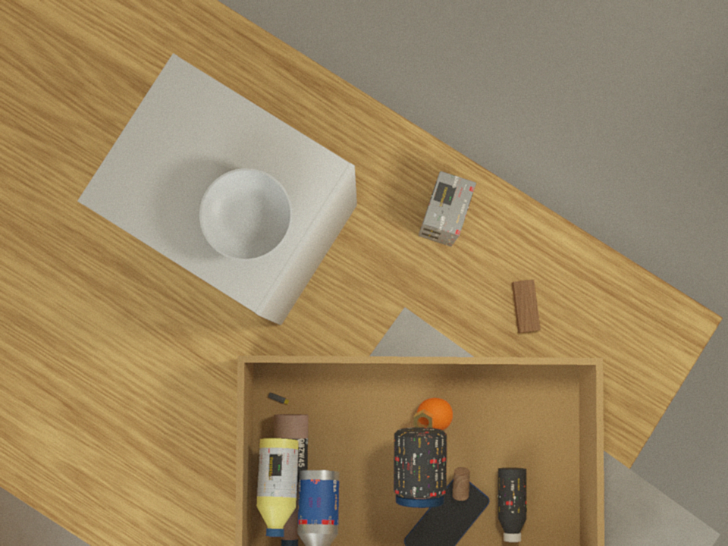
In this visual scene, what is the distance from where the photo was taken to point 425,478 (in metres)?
2.026

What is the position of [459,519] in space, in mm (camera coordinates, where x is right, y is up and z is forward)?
(168, -432, 2164)

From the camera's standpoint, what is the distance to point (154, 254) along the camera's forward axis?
2.212 metres

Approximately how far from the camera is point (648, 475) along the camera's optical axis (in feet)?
9.742

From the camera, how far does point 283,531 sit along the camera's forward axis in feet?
6.744

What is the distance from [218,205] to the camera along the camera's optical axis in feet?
5.780

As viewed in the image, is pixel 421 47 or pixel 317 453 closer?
pixel 317 453

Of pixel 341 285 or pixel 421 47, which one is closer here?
pixel 341 285

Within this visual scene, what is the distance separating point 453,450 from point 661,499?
0.378m

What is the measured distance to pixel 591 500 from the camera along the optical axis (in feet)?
6.768

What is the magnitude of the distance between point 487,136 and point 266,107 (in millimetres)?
934

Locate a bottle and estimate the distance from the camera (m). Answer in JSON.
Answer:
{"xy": [277, 482], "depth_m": 2.046}

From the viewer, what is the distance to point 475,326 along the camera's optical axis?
7.223 ft

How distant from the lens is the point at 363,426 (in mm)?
2184

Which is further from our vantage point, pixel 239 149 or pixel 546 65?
pixel 546 65

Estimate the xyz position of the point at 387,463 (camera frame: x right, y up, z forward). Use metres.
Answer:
(0.042, -0.337, 2.179)

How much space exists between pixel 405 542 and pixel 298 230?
0.683 metres

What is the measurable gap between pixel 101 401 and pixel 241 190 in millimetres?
623
